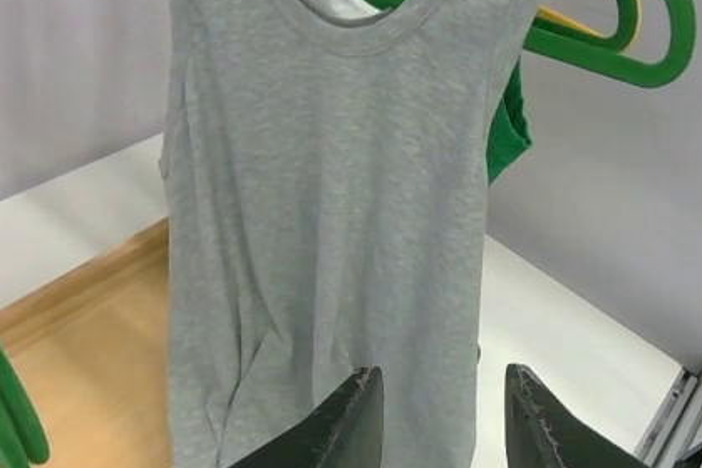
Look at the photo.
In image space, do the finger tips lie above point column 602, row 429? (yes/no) Yes.
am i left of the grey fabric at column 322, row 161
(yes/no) No.
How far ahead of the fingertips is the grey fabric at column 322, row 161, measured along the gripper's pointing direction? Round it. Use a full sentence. Only counting the approach direction, the grey fabric at column 322, row 161 is forward of the fingertip plane by 26 cm.
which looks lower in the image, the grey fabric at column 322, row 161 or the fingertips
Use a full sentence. The fingertips are lower in the image.
